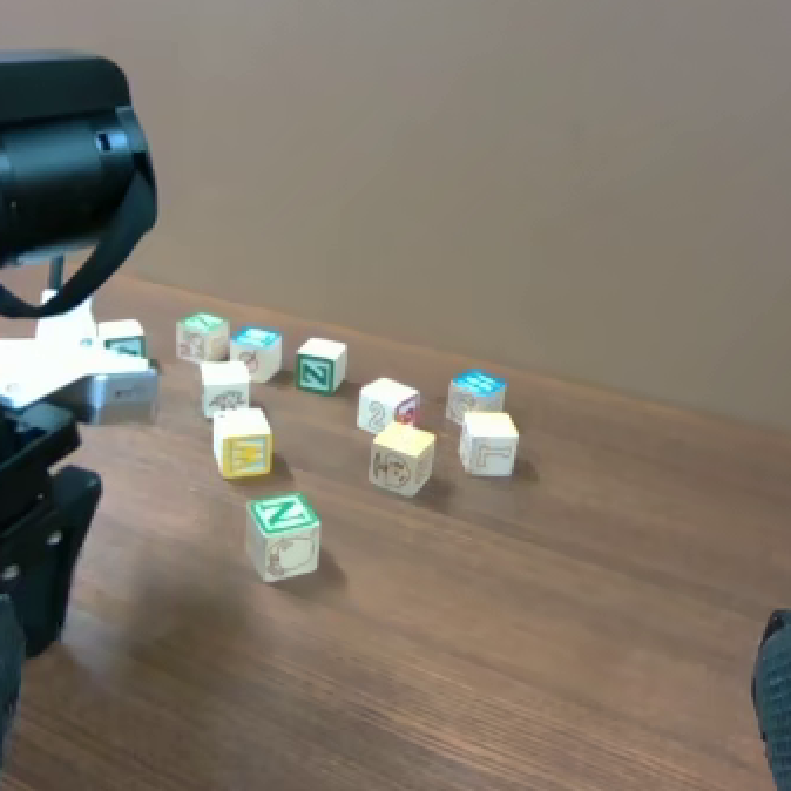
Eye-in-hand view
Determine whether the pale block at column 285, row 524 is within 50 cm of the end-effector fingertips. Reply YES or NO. YES
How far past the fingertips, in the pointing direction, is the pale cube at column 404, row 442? 12.9 in
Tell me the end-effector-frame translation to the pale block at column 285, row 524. 2.1 in to the left, 6.1 in down, 9.3 in forward
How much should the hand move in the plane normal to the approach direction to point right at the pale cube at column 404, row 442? 0.3 in to the right, 6.3 in down
